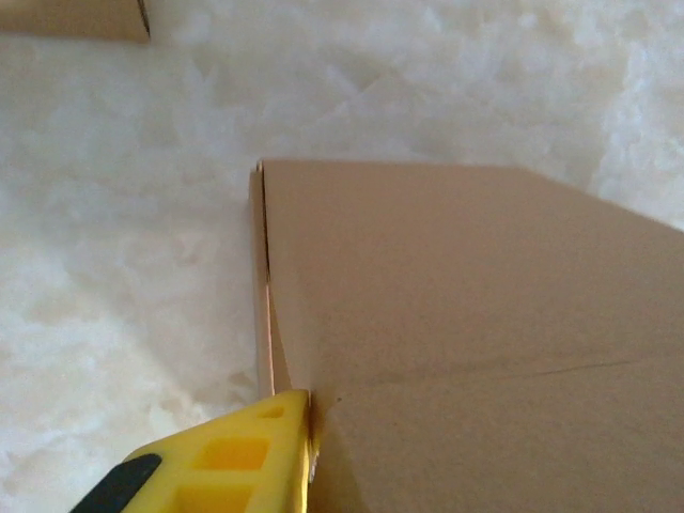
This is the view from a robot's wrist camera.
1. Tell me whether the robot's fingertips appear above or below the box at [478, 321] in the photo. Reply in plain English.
In the photo, the robot's fingertips are below the box at [478, 321].
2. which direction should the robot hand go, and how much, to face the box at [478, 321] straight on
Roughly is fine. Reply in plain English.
To line the gripper up with the box at [478, 321], it should move 3 cm to the right and 2 cm up.
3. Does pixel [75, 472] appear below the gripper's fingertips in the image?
Yes.
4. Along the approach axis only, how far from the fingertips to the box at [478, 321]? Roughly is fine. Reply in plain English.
In the gripper's forward direction, the gap from the tips to the box at [478, 321] measures 1 cm.
